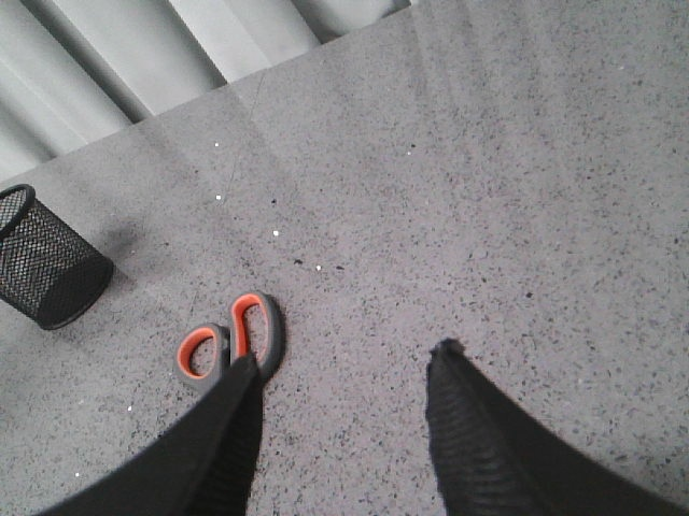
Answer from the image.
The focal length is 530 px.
Input: From the camera, how far is pixel (425, 477), in centimeters? Digits only.
Output: 23.9
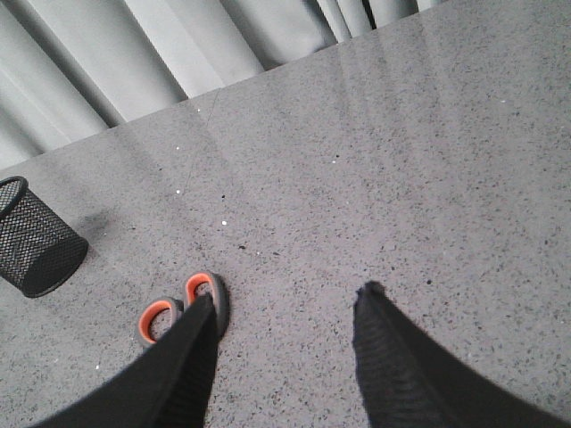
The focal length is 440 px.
Input: From the camera, how far is pixel (121, 176), in centimeters? Digits only.
Output: 57.7
